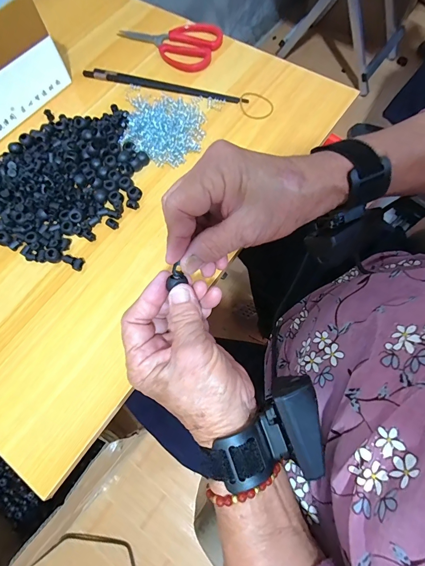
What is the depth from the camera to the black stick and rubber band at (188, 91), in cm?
44.5
